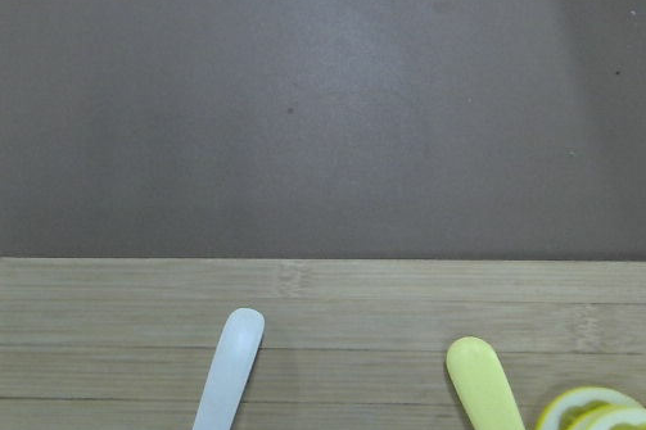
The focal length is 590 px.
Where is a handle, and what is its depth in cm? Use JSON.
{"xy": [475, 370], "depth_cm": 25.4}
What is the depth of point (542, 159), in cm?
31.5
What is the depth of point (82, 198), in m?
0.311
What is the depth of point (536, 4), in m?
0.349
